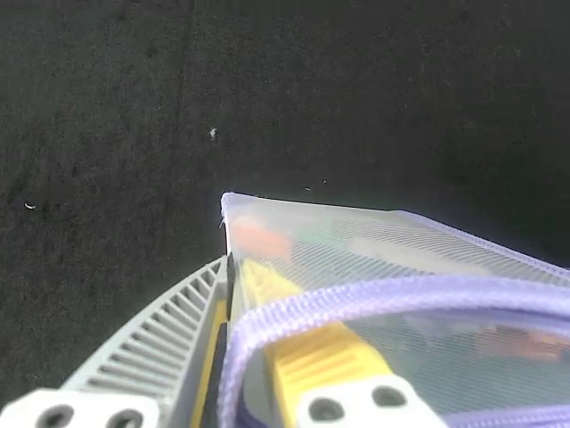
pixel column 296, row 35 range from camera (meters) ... 0.324
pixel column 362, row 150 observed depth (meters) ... 0.315
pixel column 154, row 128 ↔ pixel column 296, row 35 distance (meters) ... 0.134
